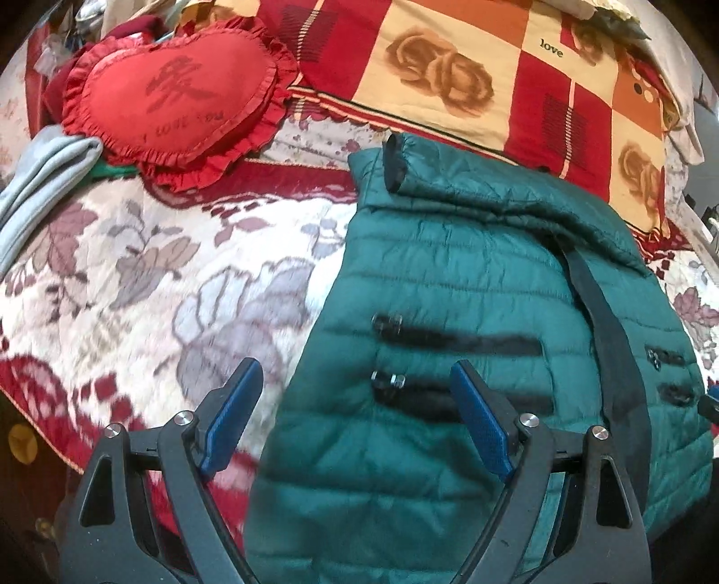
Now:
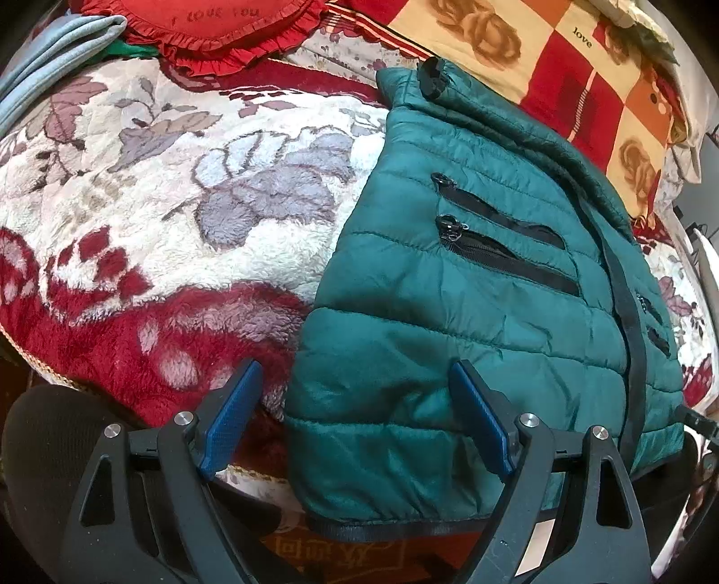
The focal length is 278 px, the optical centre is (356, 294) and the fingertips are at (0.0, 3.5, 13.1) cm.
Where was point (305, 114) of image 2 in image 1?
[271, 237]
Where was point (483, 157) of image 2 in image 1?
[448, 259]
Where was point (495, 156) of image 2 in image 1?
[464, 249]
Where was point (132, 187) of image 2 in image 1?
[128, 334]
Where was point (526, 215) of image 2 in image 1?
[496, 323]
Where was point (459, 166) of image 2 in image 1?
[413, 287]
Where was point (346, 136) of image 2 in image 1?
[303, 267]
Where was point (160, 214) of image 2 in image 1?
[151, 367]
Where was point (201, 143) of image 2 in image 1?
[179, 288]
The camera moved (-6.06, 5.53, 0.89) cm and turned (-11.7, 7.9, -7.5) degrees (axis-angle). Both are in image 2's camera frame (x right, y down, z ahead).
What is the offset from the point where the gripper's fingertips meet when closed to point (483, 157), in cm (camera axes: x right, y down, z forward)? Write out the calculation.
In image 1: (448, 259)
Lens distortion: too large to triangulate
Estimated depth ≈ 20.1 cm
Right of the camera ≈ 11.1 cm
Down from the camera ≈ -11.9 cm
From the fingertips = (right, down, depth) - fingertips = (11.1, -11.9, 20.1) - (0.0, 3.5, 13.1) = (11.1, -15.4, 7.0) cm
If I closed now, would that point be between the fingertips? no
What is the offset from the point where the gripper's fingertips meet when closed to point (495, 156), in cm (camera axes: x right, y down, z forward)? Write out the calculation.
In image 1: (464, 249)
Lens distortion: too large to triangulate
Estimated depth ≈ 21.0 cm
Right of the camera ≈ 12.9 cm
Down from the camera ≈ -12.8 cm
From the fingertips = (right, down, depth) - fingertips = (12.9, -12.8, 21.0) - (0.0, 3.5, 13.1) = (12.9, -16.3, 7.9) cm
If I closed now, would that point be between the fingertips? no
